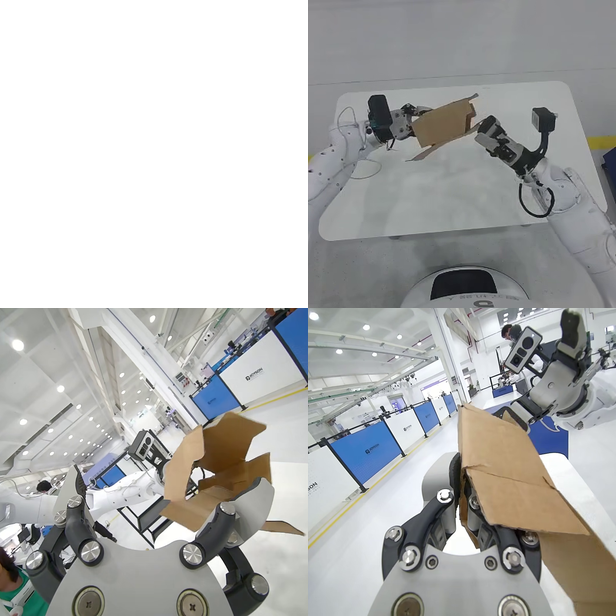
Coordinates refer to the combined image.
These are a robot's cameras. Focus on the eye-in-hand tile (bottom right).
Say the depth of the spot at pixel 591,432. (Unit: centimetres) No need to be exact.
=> Roughly 180 cm
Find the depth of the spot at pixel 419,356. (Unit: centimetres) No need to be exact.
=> Roughly 683 cm
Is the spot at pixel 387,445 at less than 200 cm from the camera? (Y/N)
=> N
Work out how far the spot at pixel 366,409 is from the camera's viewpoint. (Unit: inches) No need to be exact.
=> Roughly 336 in
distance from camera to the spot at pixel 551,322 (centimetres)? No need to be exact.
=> Roughly 722 cm
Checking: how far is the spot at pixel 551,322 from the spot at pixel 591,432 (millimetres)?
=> Roughly 9710 mm
